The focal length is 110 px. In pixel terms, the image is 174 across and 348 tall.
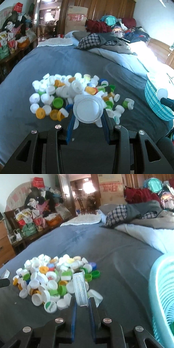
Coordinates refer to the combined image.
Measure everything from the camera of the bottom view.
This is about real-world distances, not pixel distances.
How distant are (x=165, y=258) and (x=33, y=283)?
0.363 metres

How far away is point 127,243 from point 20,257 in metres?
0.617

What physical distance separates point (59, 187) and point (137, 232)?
7.187ft

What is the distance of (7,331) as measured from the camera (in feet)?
0.539

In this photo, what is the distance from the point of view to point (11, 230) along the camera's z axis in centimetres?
123.8

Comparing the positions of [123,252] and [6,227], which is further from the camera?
[6,227]

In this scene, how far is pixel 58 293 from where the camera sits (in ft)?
0.854

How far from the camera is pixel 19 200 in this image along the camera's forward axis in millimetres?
1289

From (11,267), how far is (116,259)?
51.9 centimetres

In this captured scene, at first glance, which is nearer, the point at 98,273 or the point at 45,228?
the point at 98,273

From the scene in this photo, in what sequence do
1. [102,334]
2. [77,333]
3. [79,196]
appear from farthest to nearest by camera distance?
[79,196]
[77,333]
[102,334]

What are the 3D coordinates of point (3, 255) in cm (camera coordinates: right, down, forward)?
(-95.2, -9.7, 93.3)

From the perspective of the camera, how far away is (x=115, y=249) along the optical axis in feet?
1.574

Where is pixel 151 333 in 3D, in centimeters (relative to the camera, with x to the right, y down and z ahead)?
(14.5, 15.1, 15.4)

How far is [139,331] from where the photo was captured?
0.058 meters

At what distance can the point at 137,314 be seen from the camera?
0.204m

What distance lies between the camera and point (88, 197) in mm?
3858
